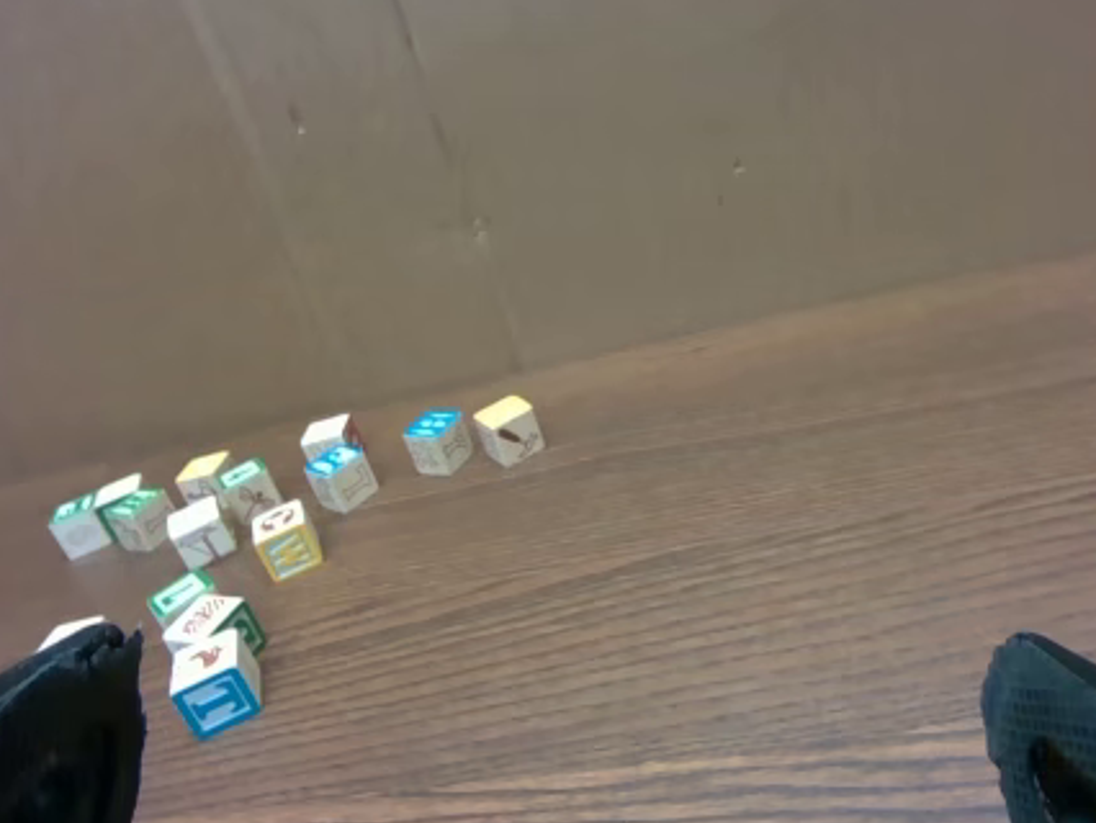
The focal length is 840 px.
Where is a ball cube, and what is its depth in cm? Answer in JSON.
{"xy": [436, 435], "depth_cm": 52.7}
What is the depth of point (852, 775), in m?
0.276
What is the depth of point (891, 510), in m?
0.387
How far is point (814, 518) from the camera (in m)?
0.399
